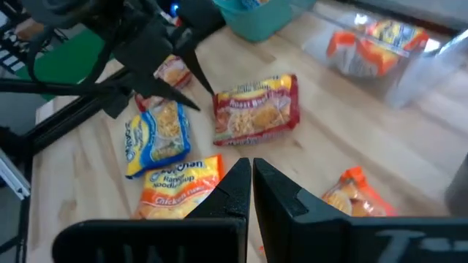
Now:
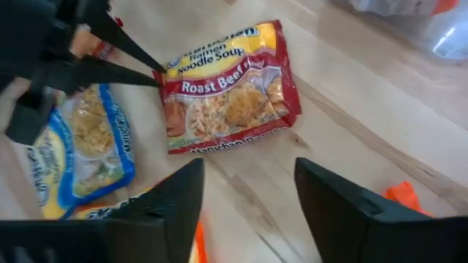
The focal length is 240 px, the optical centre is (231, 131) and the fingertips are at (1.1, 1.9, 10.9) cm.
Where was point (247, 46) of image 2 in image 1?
[273, 85]
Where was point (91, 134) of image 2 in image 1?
[167, 126]
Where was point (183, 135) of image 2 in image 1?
[225, 131]
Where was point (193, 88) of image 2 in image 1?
[236, 104]
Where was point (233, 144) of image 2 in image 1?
[255, 139]
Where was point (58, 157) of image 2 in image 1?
[144, 136]
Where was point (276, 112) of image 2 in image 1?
[284, 120]
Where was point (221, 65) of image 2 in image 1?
[255, 93]
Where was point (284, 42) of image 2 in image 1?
[296, 86]
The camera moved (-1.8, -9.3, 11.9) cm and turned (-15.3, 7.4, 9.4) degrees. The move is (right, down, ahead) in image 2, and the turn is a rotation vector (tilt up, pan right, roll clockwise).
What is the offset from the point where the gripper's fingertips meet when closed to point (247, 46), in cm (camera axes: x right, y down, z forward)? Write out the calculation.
Same point in image 1: (273, 85)
Lens distortion: small
With the camera's turn undone = (273, 85) rotated by (15.3, -7.4, -9.4) degrees = (230, 10)
Disparity in y = 10 - 46 = -36 px
Pixels from centre = 10 - 131 = -121 px
Depth = (focal length * move down - pixels from centre * move ahead) / disparity = (240 * (-9.3) - (-121) * 11.9) / (-36) = (-2232 - (-1439.9)) / (-36) = -792.1 / (-36) = 22.0 cm
Right of the camera = (x - centre x) * depth / focal length = (247 - 231) * 22.0 / 240 = 1.5 cm
Down from the camera = (y - centre y) * depth / focal length = (46 - 131) * 22.0 / 240 = -7.8 cm
Offset = (right, down, depth) - fingertips = (1.5, -7.8, 22.0) - (1.1, 1.9, 10.9) = (0.4, -9.7, 11.1) cm
Would closing now pinch that exact spot? no
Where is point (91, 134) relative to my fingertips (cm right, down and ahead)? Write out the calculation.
Same point in image 1: (167, 126)
Lens distortion: small
With the camera's turn undone = (167, 126) rotated by (15.3, -7.4, -9.4) degrees = (124, 73)
Disparity in y = 73 - 134 = -61 px
Pixels from centre = 73 - 131 = -58 px
Depth = (focal length * move down - pixels from centre * move ahead) / disparity = (240 * (-9.3) - (-58) * 11.9) / (-61) = (-2232 - (-690.2)) / (-61) = -1541.8 / (-61) = 25.3 cm
Right of the camera ~ -15.0 cm
Down from the camera ~ 0.4 cm
Offset = (right, down, depth) - fingertips = (-15.0, 0.4, 25.3) - (1.1, 1.9, 10.9) = (-16.1, -1.5, 14.4) cm
Would closing now pinch that exact spot? no
